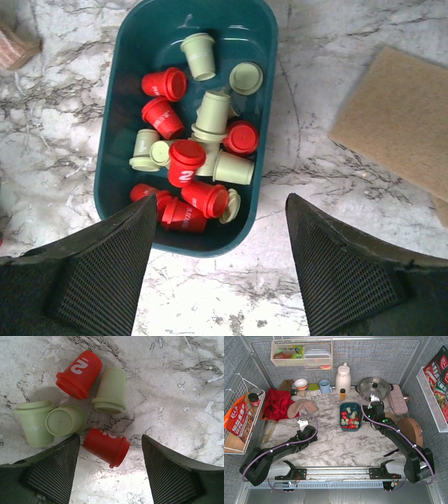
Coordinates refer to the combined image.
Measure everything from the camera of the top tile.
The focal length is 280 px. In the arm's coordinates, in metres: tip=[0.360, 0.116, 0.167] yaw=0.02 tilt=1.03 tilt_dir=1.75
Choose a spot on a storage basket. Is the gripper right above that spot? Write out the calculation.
Storage basket: at (151, 42)
Going straight down, the gripper lands at: (246, 203)
Offset right in the image ≈ -0.111 m
Offset up in the image ≈ 0.183 m
Image right, in the arm's axes = (cos(yaw), sin(yaw)) = (cos(0.02), sin(0.02)) = (1.000, 0.020)
Image up, in the arm's axes = (-sin(yaw), cos(yaw)) = (-0.020, 1.000)
Move = offset right · image right + offset up · image up = -0.111 · (1.000, 0.020) + 0.183 · (-0.020, 1.000) = (-0.115, 0.181) m
Goal = tip + move = (0.360, 0.116) + (-0.115, 0.181) = (0.245, 0.297) m
Length of the move = √((-0.115)² + 0.181²) = 0.214 m
Lined up (within 0.02 m)? 0.214 ≥ 0.02, so no
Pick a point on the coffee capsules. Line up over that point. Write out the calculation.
Coffee capsules: at (189, 165)
Going straight down, the gripper lands at: (246, 203)
Offset right in the image ≈ -0.052 m
Offset up in the image ≈ 0.035 m
Image right, in the arm's axes = (cos(yaw), sin(yaw)) = (cos(0.02), sin(0.02)) = (1.000, 0.020)
Image up, in the arm's axes = (-sin(yaw), cos(yaw)) = (-0.020, 1.000)
Move = offset right · image right + offset up · image up = -0.052 · (1.000, 0.020) + 0.035 · (-0.020, 1.000) = (-0.053, 0.034) m
Goal = tip + move = (0.360, 0.116) + (-0.053, 0.034) = (0.307, 0.150) m
Length of the move = √((-0.053)² + 0.034²) = 0.063 m
Lined up before the move (within 0.02 m)? 0.063 ≥ 0.02, so no
